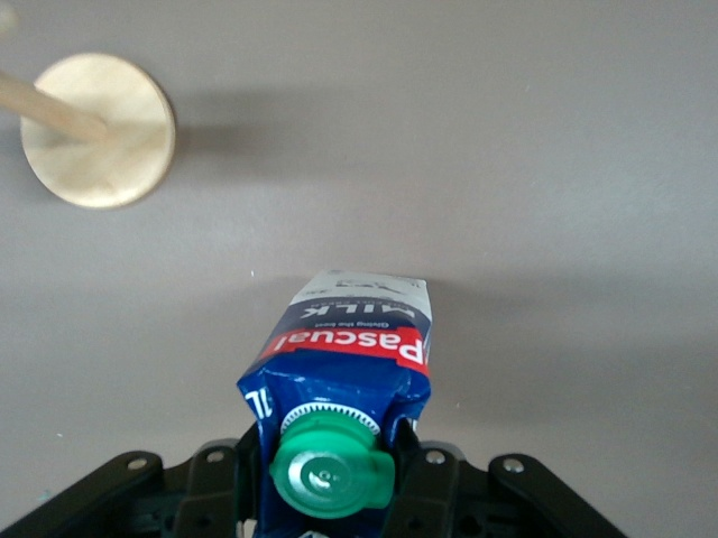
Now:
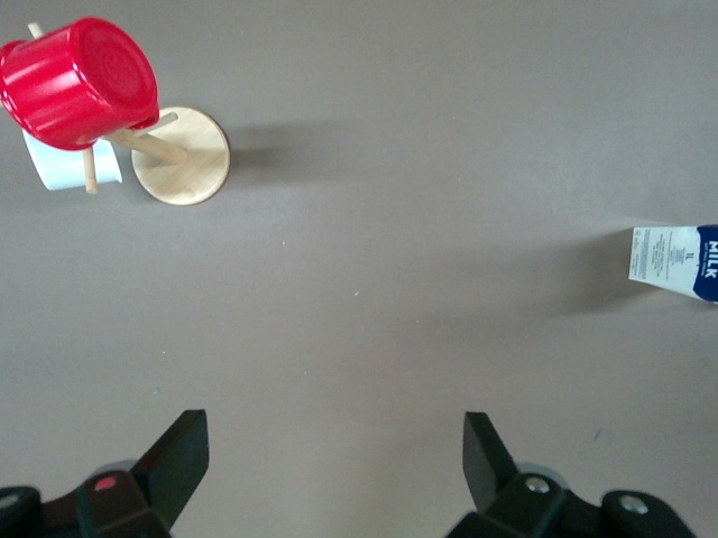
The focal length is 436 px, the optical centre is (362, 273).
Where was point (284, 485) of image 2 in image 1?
out of view
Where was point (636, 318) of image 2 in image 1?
out of view
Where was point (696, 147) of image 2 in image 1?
out of view
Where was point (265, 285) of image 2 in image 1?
[220, 337]
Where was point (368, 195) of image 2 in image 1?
[388, 204]
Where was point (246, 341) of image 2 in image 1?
[187, 423]
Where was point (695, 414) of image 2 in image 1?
out of view
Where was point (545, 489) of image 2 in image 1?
on the gripper
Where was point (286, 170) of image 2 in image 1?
[261, 161]
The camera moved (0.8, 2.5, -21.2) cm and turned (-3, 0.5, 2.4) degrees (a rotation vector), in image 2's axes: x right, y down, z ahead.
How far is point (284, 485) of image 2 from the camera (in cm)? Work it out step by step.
Match in image 1: out of view, so can't triangulate
Depth by eye ≈ 62.5 cm
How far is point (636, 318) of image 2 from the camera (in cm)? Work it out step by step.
Match in image 1: out of view, so can't triangulate
Depth by eye ≈ 59.2 cm
